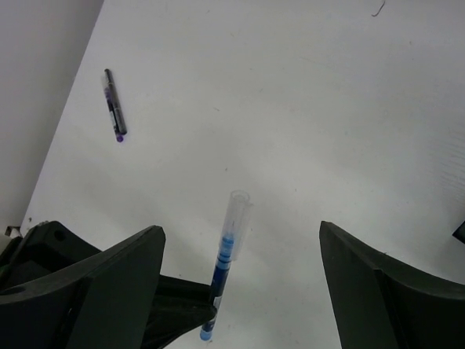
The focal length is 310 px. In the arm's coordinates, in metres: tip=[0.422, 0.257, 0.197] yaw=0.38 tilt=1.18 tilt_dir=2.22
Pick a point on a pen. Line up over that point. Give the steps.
Pen: at (121, 125)
Going straight down, the gripper lands at: (343, 245)
Gap right in the picture ≈ -0.340 m
Gap up in the picture ≈ 0.202 m
Picture right, in the arm's axes = (cos(yaw), sin(yaw)) = (cos(0.38), sin(0.38)) = (0.929, 0.371)
Picture up, in the arm's axes = (-sin(yaw), cos(yaw)) = (-0.371, 0.929)
Move = gap right × picture right + gap up × picture up = -0.340 × (0.929, 0.371) + 0.202 × (-0.371, 0.929) = (-0.391, 0.062) m
Goal = tip + move = (0.422, 0.257) + (-0.391, 0.062) = (0.031, 0.319) m
Length of the move = √((-0.391)² + 0.062²) = 0.396 m
Already lined up (within 0.02 m)? 0.396 ≥ 0.02, so no
